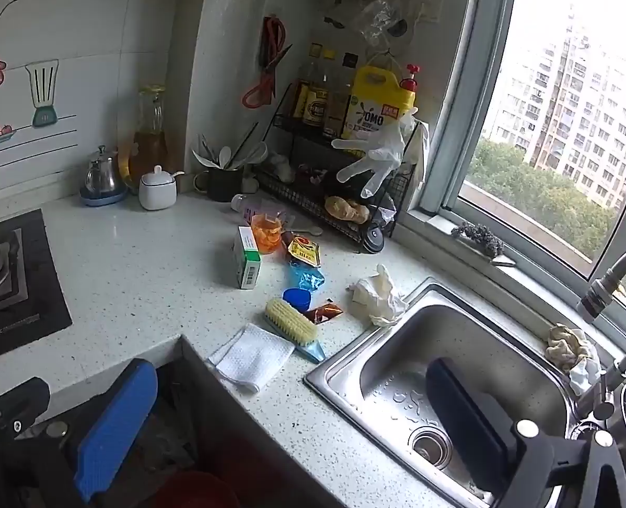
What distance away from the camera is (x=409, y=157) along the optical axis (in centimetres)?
59.7

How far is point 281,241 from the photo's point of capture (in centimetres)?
62.9

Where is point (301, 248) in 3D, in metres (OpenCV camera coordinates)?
(-0.022, -0.010, 0.600)

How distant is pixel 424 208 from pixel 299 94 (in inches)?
16.52

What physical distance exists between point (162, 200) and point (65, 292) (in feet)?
1.008

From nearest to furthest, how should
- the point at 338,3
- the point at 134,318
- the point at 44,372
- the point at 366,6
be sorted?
the point at 44,372 < the point at 134,318 < the point at 366,6 < the point at 338,3

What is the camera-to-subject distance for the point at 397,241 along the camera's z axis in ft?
2.479

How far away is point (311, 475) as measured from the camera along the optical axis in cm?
27.2

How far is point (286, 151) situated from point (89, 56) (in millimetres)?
599

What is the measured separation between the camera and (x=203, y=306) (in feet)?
1.448

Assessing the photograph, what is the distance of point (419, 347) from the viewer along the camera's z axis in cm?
58.6

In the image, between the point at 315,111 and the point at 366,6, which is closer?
the point at 366,6

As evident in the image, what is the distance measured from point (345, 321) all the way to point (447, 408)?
40.2cm

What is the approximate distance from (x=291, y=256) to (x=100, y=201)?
45.2 centimetres

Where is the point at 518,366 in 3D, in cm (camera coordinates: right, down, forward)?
(41.6, 21.7, 51.4)

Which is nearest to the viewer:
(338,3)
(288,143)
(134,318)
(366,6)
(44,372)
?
(44,372)

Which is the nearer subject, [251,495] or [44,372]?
[44,372]

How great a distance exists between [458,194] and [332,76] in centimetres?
41.8

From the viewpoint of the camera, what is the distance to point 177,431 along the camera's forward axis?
665 mm

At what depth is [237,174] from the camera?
71.4cm

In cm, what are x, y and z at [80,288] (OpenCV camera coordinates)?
(-36.0, 5.0, 39.9)

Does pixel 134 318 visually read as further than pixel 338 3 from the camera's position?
No

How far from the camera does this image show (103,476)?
5.7 centimetres
